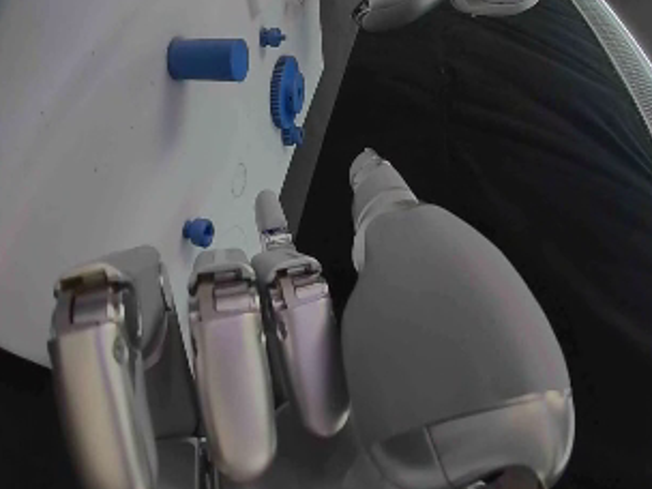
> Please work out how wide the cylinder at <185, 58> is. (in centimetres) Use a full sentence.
Measured across, the cylinder at <185, 58> comes to 1.5cm.
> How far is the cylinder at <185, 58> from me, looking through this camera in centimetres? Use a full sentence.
The cylinder at <185, 58> appears at a camera distance of 11.1cm.
